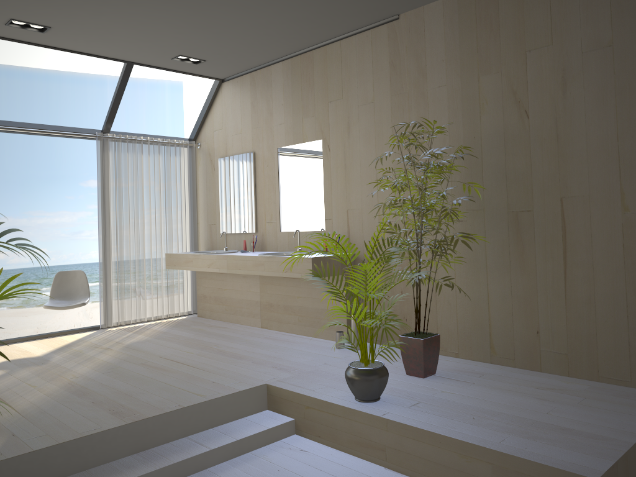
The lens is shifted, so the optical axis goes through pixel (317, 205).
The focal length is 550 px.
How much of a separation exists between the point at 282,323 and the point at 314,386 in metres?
1.87

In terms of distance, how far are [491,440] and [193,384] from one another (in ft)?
6.50

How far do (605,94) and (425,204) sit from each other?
4.29ft

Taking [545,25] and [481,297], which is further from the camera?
[481,297]

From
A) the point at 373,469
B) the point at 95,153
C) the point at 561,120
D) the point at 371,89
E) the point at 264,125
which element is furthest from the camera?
the point at 95,153

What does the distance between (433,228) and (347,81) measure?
80.3 inches

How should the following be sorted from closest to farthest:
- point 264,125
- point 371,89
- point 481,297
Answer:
point 481,297 → point 371,89 → point 264,125

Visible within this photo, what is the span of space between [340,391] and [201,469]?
933mm

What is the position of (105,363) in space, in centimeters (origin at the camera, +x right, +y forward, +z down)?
(-169, 437, 125)

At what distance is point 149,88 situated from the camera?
641 inches

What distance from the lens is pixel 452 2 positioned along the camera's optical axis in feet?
13.7

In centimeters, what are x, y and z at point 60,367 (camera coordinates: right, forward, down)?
(-201, 428, 126)

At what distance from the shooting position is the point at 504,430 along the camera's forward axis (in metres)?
2.70

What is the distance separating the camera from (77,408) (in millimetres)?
3268

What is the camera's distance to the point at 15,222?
569 inches

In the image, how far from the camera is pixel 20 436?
2.84 meters

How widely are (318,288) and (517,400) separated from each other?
2240mm

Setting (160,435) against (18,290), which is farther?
(160,435)

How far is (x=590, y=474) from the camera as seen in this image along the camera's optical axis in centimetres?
222

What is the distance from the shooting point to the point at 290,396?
11.4 ft

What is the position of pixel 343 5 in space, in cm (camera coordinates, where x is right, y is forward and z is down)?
(20, 431, -157)

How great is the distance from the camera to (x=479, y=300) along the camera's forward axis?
4027 millimetres

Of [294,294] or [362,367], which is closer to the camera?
[362,367]
